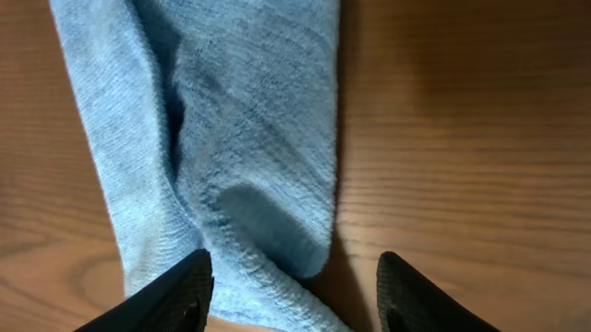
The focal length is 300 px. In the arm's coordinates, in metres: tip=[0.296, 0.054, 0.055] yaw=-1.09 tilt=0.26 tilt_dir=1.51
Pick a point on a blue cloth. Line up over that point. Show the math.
Blue cloth: pixel (204, 75)
Going straight down, the gripper lands at: (319, 202)
Error right in the image: about -0.059 m
Error up in the image: about 0.060 m
Image right, in the arm's axes = (cos(yaw), sin(yaw)) = (cos(-1.09), sin(-1.09)) = (0.462, -0.887)
Image up, in the arm's axes = (-sin(yaw), cos(yaw)) = (0.887, 0.462)
Move = error right * image right + error up * image up = -0.059 * (0.462, -0.887) + 0.060 * (0.887, 0.462) = (0.026, 0.080) m
New position = tip + move = (0.296, 0.054) + (0.026, 0.080) = (0.322, 0.134) m
Length of the move = sqrt(0.026^2 + 0.080^2) = 0.084 m
Lined up to begin with (within 0.02 m)? 0.084 >= 0.02, so no
